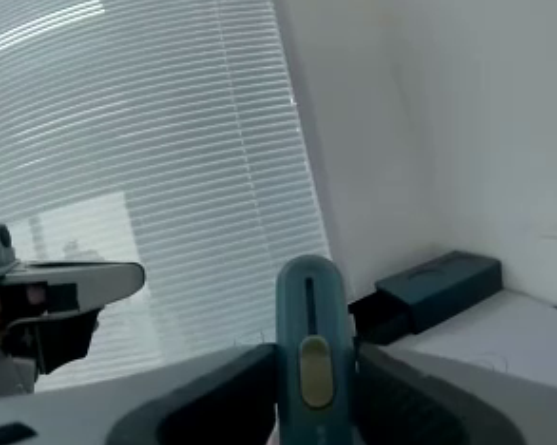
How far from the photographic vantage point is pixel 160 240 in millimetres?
692

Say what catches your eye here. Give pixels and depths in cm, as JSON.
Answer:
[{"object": "teal utility knife", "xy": [314, 390], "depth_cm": 9.8}]

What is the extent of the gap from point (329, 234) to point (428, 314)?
304 mm

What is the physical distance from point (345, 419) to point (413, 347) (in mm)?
425

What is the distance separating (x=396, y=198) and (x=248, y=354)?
0.684 metres

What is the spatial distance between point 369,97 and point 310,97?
0.157 meters

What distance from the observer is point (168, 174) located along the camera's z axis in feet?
2.251

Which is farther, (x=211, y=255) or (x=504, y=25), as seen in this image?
(x=211, y=255)

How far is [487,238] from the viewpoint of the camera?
1.677 ft

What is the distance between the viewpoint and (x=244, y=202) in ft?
2.321

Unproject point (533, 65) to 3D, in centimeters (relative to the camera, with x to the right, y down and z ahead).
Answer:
(39.0, -24.6, 30.6)

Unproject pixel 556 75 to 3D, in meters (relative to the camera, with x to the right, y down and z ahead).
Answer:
(0.401, -0.217, 0.275)

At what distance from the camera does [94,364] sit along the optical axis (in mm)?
685

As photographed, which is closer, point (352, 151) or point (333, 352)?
point (333, 352)

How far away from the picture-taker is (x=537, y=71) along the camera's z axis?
0.304 metres

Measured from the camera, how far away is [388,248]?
0.705 m

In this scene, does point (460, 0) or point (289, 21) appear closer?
point (460, 0)

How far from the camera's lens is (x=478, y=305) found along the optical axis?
1.553ft
